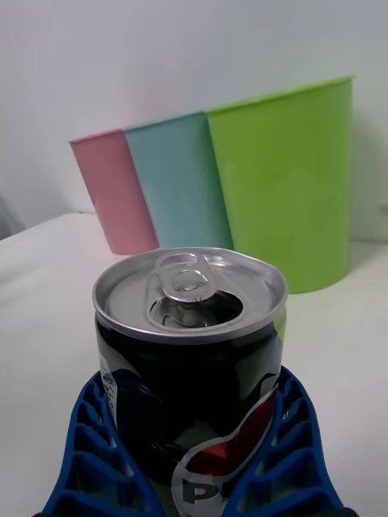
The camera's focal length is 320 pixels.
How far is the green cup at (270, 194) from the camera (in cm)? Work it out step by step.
Real span ~ 13.9 cm
Opposite edges: (225, 204), (348, 179)
Span in the image = sqrt((348 - 225)**2 + (204 - 179)**2) = 126 px
Distance = focal length * real span / span in the image = 320 * 13.9 / 126 = 35.3 cm
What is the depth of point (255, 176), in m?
0.33
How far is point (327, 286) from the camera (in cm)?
38.5
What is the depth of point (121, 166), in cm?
53.4
